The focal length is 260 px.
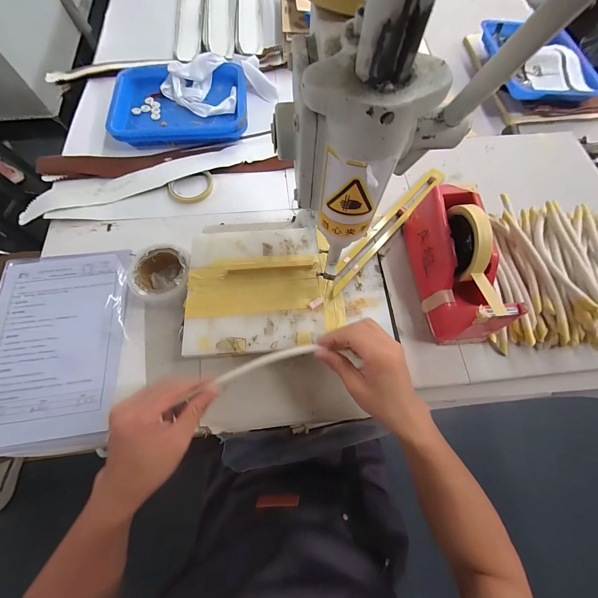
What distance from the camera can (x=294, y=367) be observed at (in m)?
0.41

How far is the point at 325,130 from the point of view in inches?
7.07

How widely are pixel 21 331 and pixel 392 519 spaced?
716 millimetres

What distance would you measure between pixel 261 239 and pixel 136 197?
29.2 centimetres

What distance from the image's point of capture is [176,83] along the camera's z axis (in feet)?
1.92

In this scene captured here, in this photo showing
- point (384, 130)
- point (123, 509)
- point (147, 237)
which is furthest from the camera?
point (147, 237)

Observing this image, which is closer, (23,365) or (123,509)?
(123,509)

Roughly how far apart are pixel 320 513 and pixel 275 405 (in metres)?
0.18

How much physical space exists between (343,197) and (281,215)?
0.32m

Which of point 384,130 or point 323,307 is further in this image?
point 323,307

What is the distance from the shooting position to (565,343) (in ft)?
1.15

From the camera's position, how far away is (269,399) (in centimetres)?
39.9

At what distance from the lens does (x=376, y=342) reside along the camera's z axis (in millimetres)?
281

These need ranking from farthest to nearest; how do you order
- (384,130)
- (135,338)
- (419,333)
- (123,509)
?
(135,338)
(419,333)
(123,509)
(384,130)

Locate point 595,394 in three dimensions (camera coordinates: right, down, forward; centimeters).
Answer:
(71.0, 22.9, 62.9)

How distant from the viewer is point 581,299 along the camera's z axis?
322 millimetres

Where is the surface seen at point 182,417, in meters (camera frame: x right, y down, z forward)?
(-0.117, 0.119, 0.263)

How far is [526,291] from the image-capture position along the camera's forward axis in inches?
13.92

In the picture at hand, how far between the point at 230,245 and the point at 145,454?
0.959 feet

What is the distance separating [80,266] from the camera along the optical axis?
468mm

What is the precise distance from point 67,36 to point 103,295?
1.90 metres

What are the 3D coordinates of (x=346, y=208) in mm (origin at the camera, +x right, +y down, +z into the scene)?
(40, -76, 221)

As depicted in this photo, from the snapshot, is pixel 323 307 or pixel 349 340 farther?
pixel 323 307
